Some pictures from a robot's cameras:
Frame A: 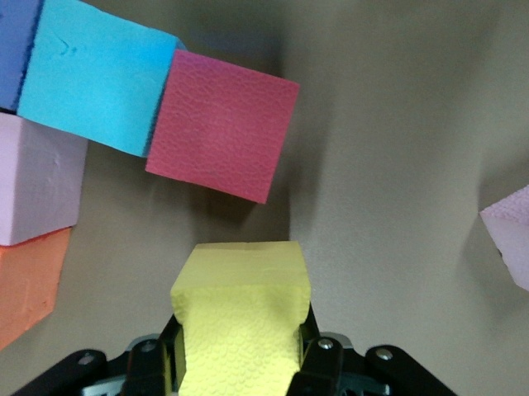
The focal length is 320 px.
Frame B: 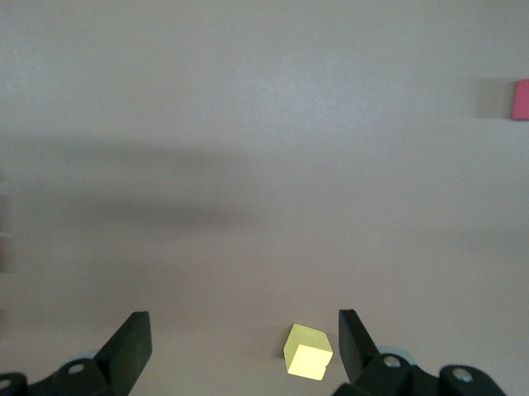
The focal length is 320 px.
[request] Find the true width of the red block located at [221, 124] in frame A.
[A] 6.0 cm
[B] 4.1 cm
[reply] [A] 6.0 cm
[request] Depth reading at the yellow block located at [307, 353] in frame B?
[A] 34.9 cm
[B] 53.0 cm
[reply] [B] 53.0 cm
